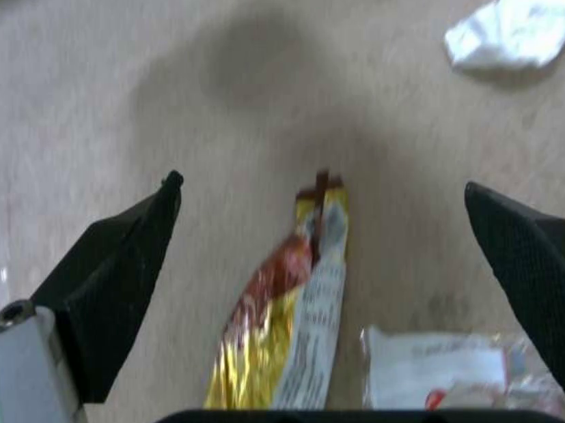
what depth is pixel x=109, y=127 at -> Roughly 35.5 centimeters.
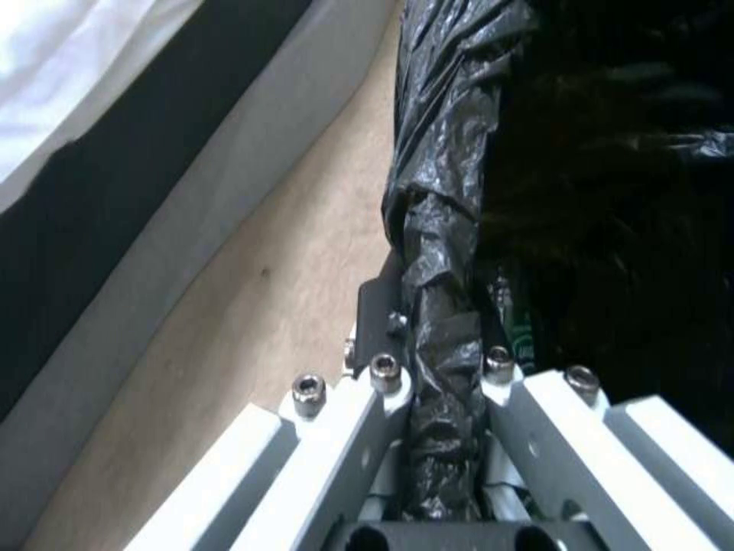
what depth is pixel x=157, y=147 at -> Roughly 53.1 centimeters.
